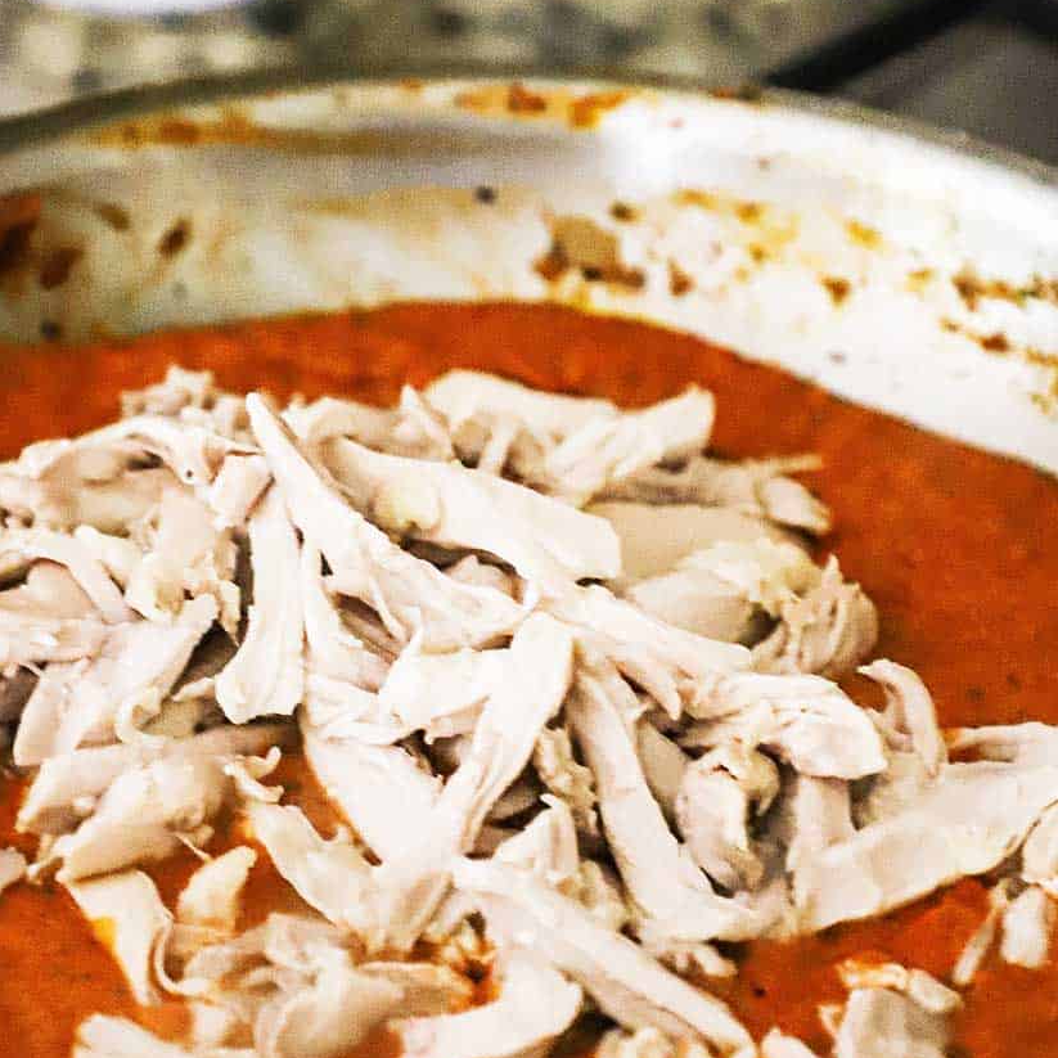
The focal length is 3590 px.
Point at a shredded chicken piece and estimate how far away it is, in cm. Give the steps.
Location: (477, 783)
Edge pixels: (379, 945), (566, 627)
Span in the image = sqrt((566 - 379)^2 + (945 - 627)^2) = 369 px
Physical span ≈ 5.9 cm
Distance = focal length * physical span / span in the image = 3590 * 5.9 / 369 = 57.4 cm
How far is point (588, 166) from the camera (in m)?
0.708
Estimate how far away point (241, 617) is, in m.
0.615
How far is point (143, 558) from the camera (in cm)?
61.7
